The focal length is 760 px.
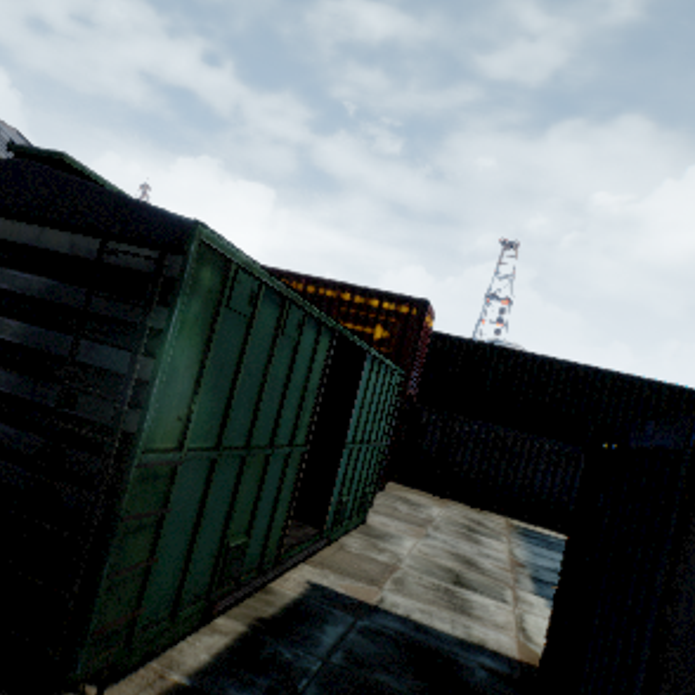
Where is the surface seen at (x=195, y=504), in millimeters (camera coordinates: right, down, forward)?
(-1355, 1345, 6507)

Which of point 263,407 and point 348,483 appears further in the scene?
point 348,483

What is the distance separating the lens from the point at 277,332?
756 centimetres

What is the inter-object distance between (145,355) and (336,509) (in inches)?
340

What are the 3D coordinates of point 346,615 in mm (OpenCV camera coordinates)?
(-122, 3286, 9820)

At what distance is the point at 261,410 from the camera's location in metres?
7.59

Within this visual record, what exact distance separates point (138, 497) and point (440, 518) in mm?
18086

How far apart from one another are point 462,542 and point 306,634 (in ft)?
36.6

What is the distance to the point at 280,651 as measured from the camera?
7.80 meters

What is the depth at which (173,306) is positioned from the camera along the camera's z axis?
5068 mm

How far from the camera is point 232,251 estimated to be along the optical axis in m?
5.77

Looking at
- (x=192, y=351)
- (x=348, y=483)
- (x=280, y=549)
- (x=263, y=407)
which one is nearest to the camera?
(x=192, y=351)

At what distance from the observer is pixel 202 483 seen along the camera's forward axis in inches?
258

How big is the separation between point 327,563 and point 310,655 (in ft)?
14.5

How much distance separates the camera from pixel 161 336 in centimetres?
506

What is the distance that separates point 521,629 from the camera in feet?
39.7

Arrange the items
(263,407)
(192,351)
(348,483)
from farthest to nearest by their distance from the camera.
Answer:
(348,483)
(263,407)
(192,351)

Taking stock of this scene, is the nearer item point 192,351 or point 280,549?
point 192,351

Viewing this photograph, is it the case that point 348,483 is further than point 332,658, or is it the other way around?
point 348,483

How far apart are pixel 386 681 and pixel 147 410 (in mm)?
4427

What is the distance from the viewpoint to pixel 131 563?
216 inches

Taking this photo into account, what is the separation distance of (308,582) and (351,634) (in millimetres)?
1815

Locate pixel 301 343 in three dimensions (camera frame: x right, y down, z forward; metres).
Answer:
(-0.59, -0.06, 8.69)
